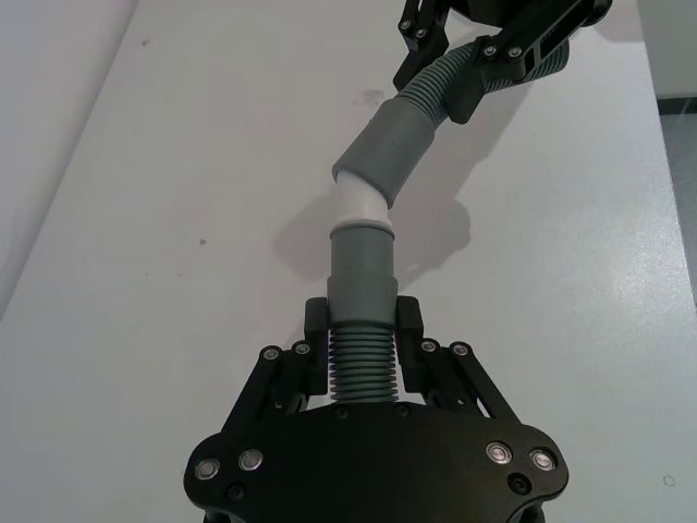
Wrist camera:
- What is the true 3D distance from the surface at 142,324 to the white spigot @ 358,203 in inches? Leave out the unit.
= 7.2
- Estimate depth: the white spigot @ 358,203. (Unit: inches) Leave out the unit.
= 6.4
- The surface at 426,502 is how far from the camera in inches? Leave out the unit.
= 3.6
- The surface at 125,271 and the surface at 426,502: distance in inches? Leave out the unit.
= 10.4
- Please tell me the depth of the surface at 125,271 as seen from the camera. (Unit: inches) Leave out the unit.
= 11.4
